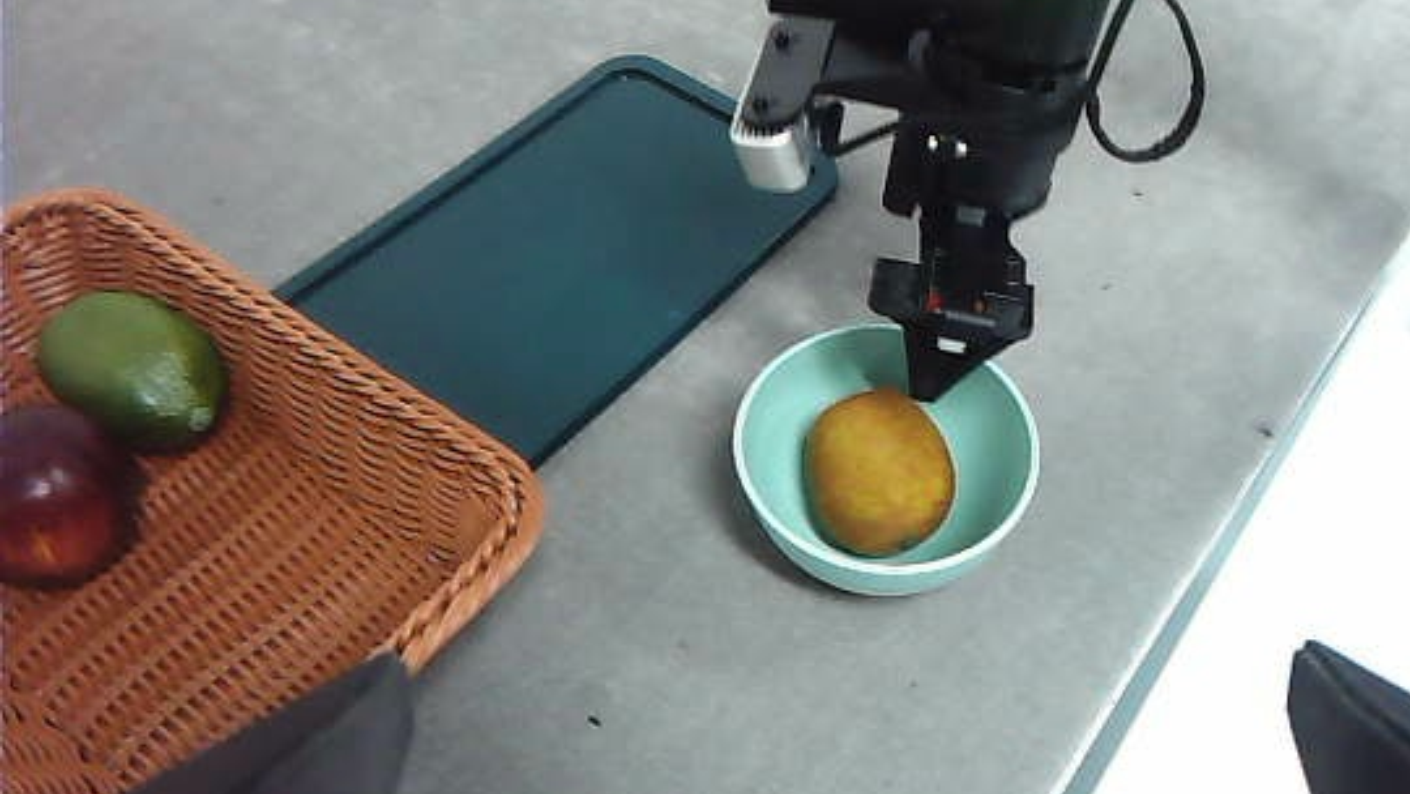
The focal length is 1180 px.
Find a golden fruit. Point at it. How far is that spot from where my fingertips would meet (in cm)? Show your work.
Where the fingertips would meet: at (865, 680), depth ≈ 12.3 cm
Golden fruit: at (878, 468), depth ≈ 47.0 cm
Ahead = object depth - fingertip depth = 47.0 - 12.3 = 34.7 cm
Right of the fingertips ≈ 0.8 cm
Down from the fingertips ≈ -0.1 cm
Total distance = √(ahead² + right² + down²) = √(34.7² + 0.8² + (-0.1)²) = 34.7 cm
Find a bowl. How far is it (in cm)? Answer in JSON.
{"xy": [996, 528], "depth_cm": 45.5}
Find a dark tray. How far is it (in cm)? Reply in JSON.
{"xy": [562, 249], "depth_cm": 59.1}
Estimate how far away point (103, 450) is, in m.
0.45
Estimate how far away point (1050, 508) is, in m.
0.52
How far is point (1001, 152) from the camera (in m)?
0.42
